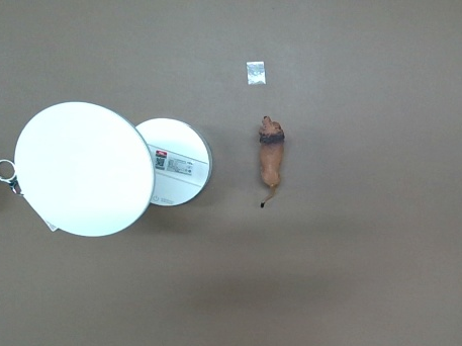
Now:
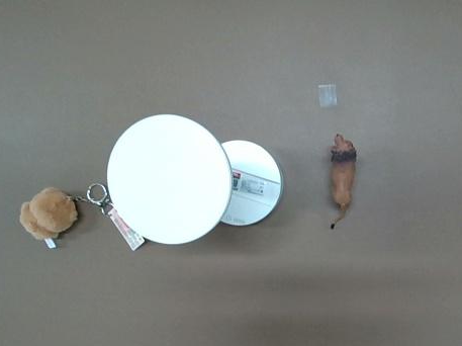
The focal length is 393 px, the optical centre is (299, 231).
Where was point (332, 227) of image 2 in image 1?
[261, 205]
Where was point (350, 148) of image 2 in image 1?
[277, 130]
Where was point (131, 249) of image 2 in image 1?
[50, 230]
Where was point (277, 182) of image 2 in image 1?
[205, 162]
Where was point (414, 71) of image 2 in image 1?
[342, 52]
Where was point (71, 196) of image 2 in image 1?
out of view
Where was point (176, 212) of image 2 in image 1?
[95, 205]
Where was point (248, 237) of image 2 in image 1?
[177, 217]
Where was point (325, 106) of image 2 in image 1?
[253, 84]
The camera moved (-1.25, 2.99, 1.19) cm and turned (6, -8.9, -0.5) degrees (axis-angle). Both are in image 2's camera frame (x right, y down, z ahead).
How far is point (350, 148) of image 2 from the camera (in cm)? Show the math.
Same point in image 1: (277, 130)
Lens distortion: small
Without the rotation = (277, 130) rotated by (-6, 8.9, 0.5) degrees = (339, 173)
Parallax in y = 173 − 148 = 25 px
Pixels from centre = 173 − 231 = -58 px
Depth = (focal length × move down − pixels from centre × move ahead) / parallax = (393 × 2.99 − (-58) × 1.19) / 25 = (1175.07 − (-69.02)) / 25 = 1244.09 / 25 = 49.8 cm
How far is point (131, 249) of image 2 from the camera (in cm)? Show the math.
Same point in image 1: (50, 230)
Lens distortion: small
Without the rotation = (50, 230) rotated by (-6, 8.9, 0.5) degrees = (127, 268)
Parallax in y = 268 − 249 = 19 px
Pixels from centre = 268 − 231 = 37 px
Depth = (focal length × move down − pixels from centre × move ahead) / parallax = (393 × 2.99 − 37 × 1.19) / 19 = (1175.07 − 44.03) / 19 = 1131.04 / 19 = 59.5 cm
